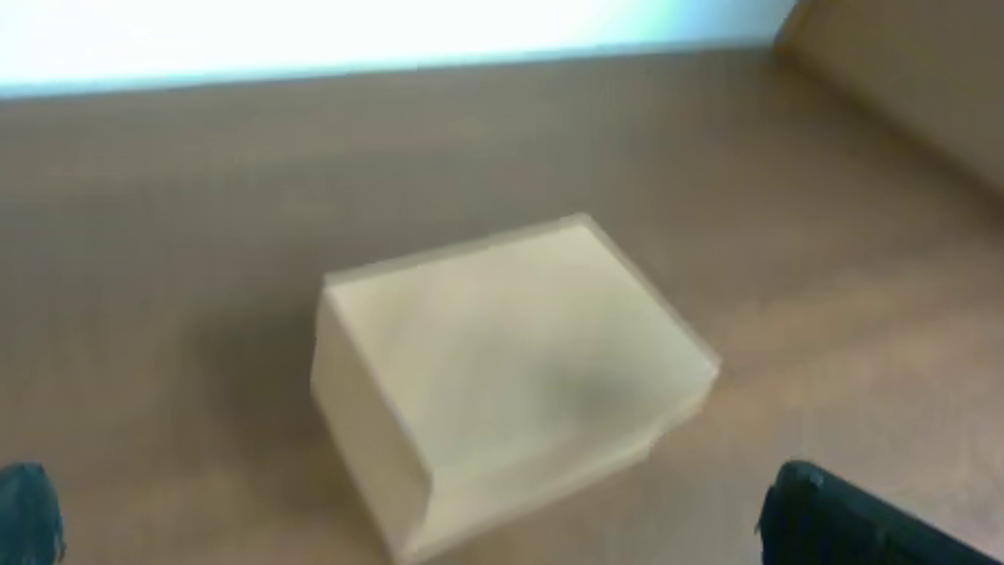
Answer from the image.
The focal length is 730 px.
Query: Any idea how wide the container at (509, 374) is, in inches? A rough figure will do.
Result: To fit around the container at (509, 374), the fingers should spread 9 in.
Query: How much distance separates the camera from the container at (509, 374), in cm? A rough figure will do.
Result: From the viewpoint of this photo, the container at (509, 374) is 39 cm away.
